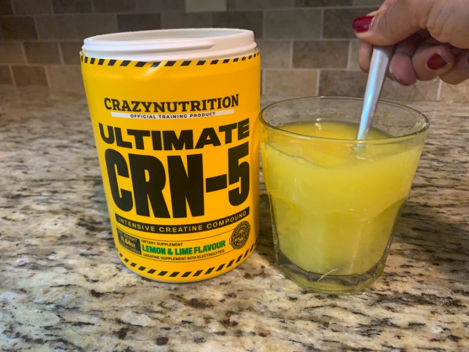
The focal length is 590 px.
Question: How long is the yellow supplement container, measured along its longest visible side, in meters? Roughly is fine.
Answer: 0.13

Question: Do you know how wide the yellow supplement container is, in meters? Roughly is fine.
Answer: 0.08

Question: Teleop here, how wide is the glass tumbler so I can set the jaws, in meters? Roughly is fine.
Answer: 0.10

